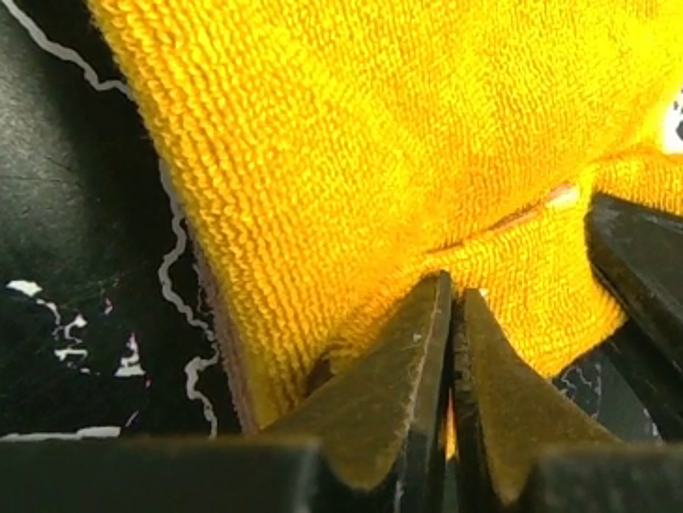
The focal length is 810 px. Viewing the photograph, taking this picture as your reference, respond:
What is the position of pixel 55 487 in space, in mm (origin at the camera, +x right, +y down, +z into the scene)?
(-12, 10, 36)

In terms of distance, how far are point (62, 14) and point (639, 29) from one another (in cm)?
11.1

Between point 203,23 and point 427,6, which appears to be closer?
point 203,23

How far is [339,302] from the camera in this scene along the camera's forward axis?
12.8 cm

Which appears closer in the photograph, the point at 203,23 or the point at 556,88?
the point at 203,23

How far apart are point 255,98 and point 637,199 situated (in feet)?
0.335

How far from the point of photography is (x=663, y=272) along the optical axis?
16.3cm

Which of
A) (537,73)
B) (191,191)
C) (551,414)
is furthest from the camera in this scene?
(537,73)

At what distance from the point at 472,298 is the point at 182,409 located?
0.049m

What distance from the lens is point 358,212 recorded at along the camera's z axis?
0.126 metres

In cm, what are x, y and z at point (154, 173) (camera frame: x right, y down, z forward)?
(-2.5, -1.2, 11.5)

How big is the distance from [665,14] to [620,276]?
0.057 metres

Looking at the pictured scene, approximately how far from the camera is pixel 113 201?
0.111m

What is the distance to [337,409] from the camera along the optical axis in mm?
91

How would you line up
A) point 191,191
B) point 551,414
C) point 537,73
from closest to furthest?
point 551,414, point 191,191, point 537,73

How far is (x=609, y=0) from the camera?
150 millimetres

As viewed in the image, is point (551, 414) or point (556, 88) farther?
point (556, 88)

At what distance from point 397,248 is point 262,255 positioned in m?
0.029

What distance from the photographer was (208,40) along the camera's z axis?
0.104m

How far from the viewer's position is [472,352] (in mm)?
108

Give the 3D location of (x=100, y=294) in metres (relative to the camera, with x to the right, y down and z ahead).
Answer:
(-0.032, 0.005, 0.115)

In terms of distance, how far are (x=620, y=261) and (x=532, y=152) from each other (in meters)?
0.034

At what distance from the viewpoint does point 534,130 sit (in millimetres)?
147
